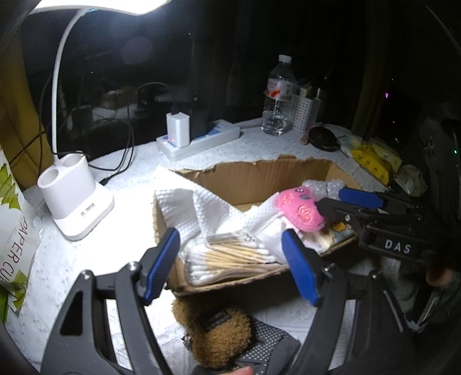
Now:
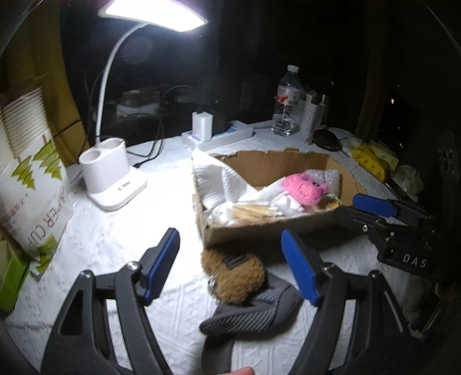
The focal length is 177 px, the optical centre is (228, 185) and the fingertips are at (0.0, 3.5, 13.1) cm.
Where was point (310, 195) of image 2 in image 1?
[311, 220]
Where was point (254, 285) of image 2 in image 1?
[238, 349]
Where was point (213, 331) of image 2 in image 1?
out of view
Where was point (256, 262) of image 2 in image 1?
[240, 321]
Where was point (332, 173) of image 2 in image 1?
[336, 185]
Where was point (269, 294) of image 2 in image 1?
[257, 353]
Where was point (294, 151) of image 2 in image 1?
[290, 159]
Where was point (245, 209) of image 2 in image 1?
[225, 252]
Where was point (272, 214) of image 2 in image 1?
[261, 259]
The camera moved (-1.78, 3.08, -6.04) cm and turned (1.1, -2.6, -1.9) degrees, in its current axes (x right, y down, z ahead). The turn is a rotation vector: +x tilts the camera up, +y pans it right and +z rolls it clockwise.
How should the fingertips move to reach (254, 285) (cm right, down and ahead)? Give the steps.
Same point in image 1: (238, 349)
Lens distortion: too large to triangulate
Depth ≈ 14.8 cm
Right of the camera ≈ 2.5 cm
Down from the camera ≈ 9.5 cm
From the fingertips = (right, down, depth) − fingertips = (2.5, 9.5, 14.8) − (0.0, 3.5, 13.1) = (2.5, 6.0, 1.7) cm
Between the fingers? no
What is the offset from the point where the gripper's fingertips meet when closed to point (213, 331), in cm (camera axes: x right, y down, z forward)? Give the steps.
Same point in image 1: out of view, so can't triangulate
Depth ≈ 11.4 cm
Right of the camera ≈ -1.3 cm
Down from the camera ≈ 12.5 cm
From the fingertips = (right, down, depth) − fingertips = (-1.3, 12.5, 11.4) − (0.0, 3.5, 13.1) = (-1.3, 9.0, -1.7) cm
Between the fingers? no
